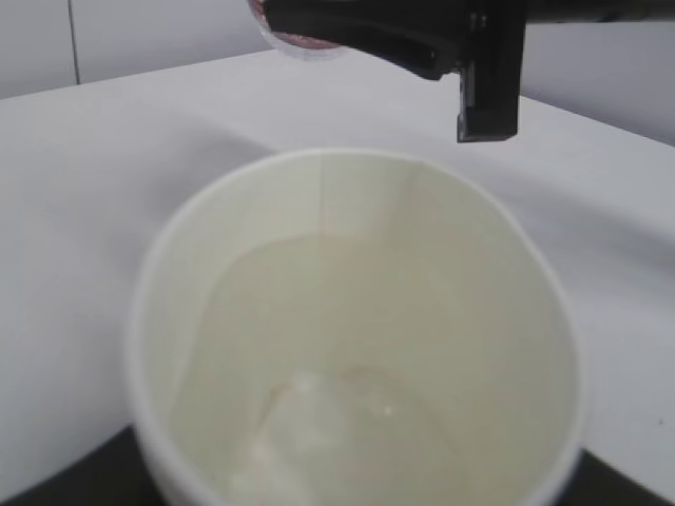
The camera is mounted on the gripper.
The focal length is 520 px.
**Question:** Tell me the distance from the viewpoint to point [81, 388].
**Answer:** 7.0 inches.

**Question:** Tell me the distance from the viewpoint to point [219, 172].
**Answer:** 12.7 inches.

**Question:** Tell me the distance from the viewpoint to point [594, 278].
**Answer:** 11.6 inches.

**Question:** Tell me the distance from the viewpoint to point [497, 161].
**Answer:** 16.4 inches.

**Question:** Tell me the distance from the viewpoint to point [286, 143].
**Answer:** 14.8 inches.

**Question:** Tell me the distance from the viewpoint to point [621, 209].
**Answer:** 15.0 inches.

**Question:** Say the depth of point [669, 320].
**Answer:** 10.7 inches.

**Question:** how far between point [219, 172] and point [621, 209]
**Answer:** 11.3 inches.

